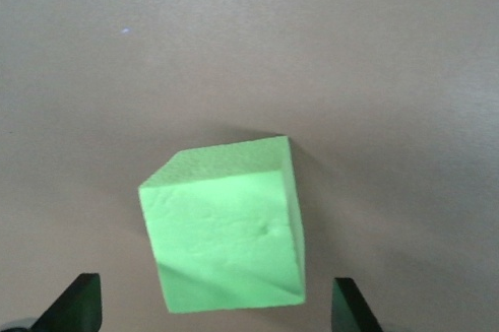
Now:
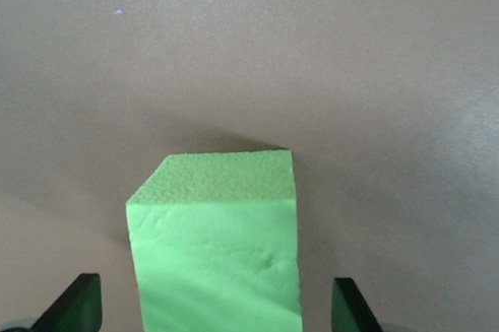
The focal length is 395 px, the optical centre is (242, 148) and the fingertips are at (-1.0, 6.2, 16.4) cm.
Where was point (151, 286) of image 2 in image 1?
[167, 259]
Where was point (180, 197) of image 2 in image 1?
[184, 179]
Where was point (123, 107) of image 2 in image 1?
[136, 112]
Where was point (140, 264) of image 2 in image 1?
[156, 240]
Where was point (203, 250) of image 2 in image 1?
[207, 223]
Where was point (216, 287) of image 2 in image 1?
[222, 256]
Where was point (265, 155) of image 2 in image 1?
[263, 142]
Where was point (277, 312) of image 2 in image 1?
[278, 275]
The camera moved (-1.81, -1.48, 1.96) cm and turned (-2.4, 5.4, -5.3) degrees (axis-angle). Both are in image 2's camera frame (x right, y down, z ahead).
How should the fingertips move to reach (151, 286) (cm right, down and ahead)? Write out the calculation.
In image 1: (167, 259)
Lens distortion: small
Corrected for the turn = (167, 259) rotated by (2.4, -5.4, 5.3) degrees = (119, 235)
Disparity in y = 235 - 286 = -51 px
Pixels from centre = 235 - 148 = 87 px
Depth = (focal length * move down - pixels from centre * move ahead) / disparity = (395 * (-1.48) - 87 * 1.96) / (-51) = (-584.6 - 170.52) / (-51) = -755.12 / (-51) = 14.8 cm
Right of the camera = (x - centre x) * depth / focal length = (151 - 242) * 14.8 / 395 = -3.4 cm
Down from the camera = (y - centre y) * depth / focal length = (286 - 148) * 14.8 / 395 = 5.2 cm
Offset = (right, down, depth) - fingertips = (-3.4, 5.2, 14.8) - (-1.0, 6.2, 16.4) = (-2.4, -1.0, -1.6) cm
Is that point where the fingertips would close? maybe
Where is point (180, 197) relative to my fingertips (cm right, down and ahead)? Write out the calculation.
In image 1: (184, 179)
Lens distortion: small
Corrected for the turn = (184, 179) rotated by (2.4, -5.4, 5.3) degrees = (144, 156)
Disparity in y = 156 - 197 = -41 px
Pixels from centre = 156 - 148 = 8 px
Depth = (focal length * move down - pixels from centre * move ahead) / disparity = (395 * (-1.48) - 8 * 1.96) / (-41) = (-584.6 - 15.68) / (-41) = -600.28 / (-41) = 14.6 cm
Right of the camera = (x - centre x) * depth / focal length = (180 - 242) * 14.6 / 395 = -2.3 cm
Down from the camera = (y - centre y) * depth / focal length = (197 - 148) * 14.6 / 395 = 1.8 cm
Offset = (right, down, depth) - fingertips = (-2.3, 1.8, 14.6) - (-1.0, 6.2, 16.4) = (-1.3, -4.4, -1.8) cm
Is that point where the fingertips would close? no
